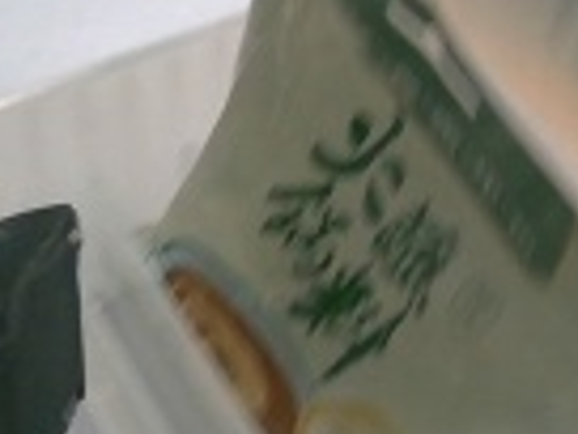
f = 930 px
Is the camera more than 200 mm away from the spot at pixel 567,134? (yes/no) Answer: yes
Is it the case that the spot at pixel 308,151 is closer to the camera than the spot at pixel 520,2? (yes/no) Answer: yes
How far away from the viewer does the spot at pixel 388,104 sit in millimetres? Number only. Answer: 192
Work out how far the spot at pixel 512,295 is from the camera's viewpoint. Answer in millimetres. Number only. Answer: 181
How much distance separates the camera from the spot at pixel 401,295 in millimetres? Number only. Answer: 202
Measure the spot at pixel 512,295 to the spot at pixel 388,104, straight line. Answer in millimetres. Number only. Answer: 46
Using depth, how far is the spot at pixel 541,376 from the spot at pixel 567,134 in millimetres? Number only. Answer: 159
